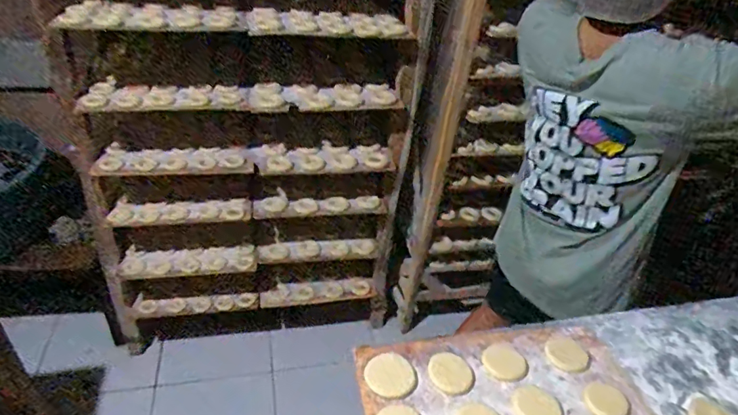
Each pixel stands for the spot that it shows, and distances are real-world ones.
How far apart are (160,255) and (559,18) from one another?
1272mm

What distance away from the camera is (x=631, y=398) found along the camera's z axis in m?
0.713

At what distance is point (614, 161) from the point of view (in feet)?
2.898

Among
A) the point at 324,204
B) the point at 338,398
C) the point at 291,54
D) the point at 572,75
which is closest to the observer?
the point at 572,75

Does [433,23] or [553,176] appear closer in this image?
[553,176]

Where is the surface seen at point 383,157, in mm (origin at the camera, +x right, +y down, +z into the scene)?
(44, -156, 1506)

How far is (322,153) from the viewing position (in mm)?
1458

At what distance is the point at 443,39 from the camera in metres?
1.365

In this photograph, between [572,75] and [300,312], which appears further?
[300,312]

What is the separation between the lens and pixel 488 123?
1.484 meters

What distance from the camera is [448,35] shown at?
1.349m

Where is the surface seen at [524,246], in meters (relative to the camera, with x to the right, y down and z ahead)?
(0.364, 0.091, 1.131)

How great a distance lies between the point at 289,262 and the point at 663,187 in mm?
1116

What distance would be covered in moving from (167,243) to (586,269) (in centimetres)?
117.5

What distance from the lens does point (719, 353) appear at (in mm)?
798

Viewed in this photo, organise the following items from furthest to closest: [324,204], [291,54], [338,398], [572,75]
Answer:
1. [338,398]
2. [324,204]
3. [291,54]
4. [572,75]

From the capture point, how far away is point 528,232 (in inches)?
43.80

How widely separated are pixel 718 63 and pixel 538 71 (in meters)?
0.291

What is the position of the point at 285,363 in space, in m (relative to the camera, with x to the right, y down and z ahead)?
(-0.299, 0.561, 1.743)

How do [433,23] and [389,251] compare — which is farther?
[389,251]

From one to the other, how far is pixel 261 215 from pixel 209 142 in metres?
0.286

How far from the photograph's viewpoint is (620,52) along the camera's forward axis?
0.799 meters

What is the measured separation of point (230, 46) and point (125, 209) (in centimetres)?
57.7
